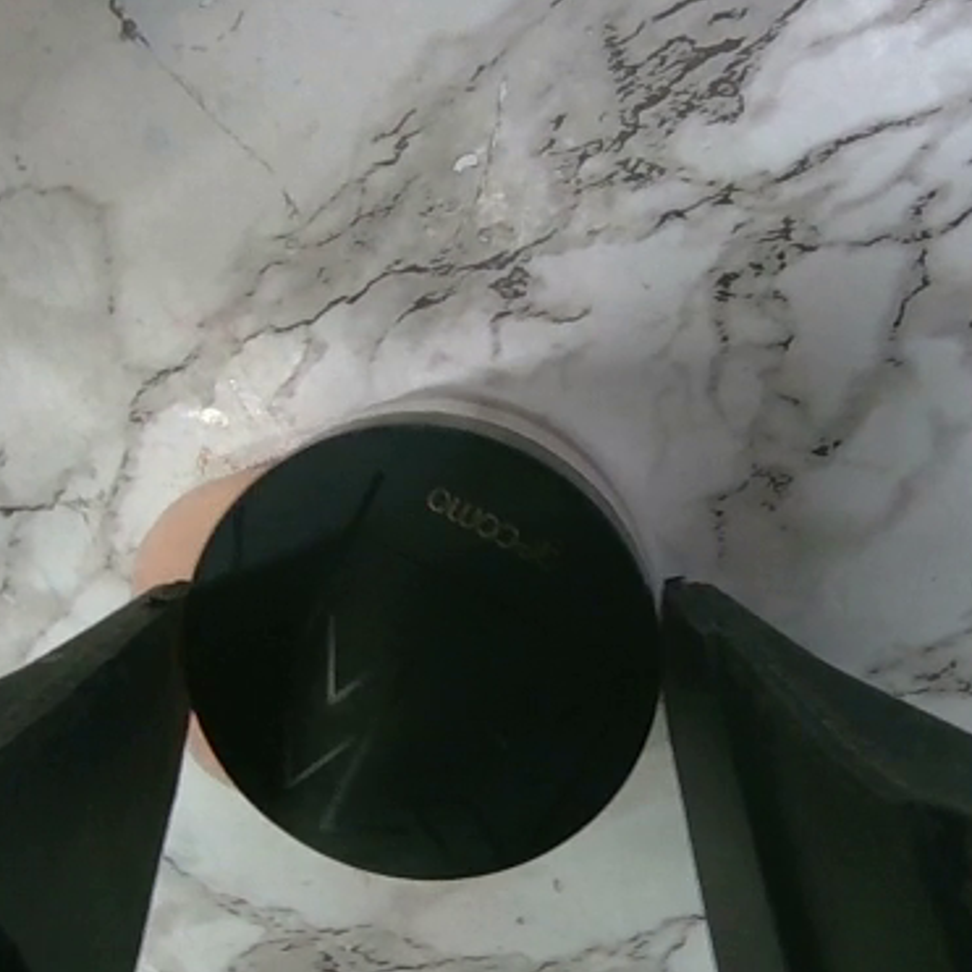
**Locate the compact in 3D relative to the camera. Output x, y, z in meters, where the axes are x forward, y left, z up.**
[0.133, 0.007, -0.026]

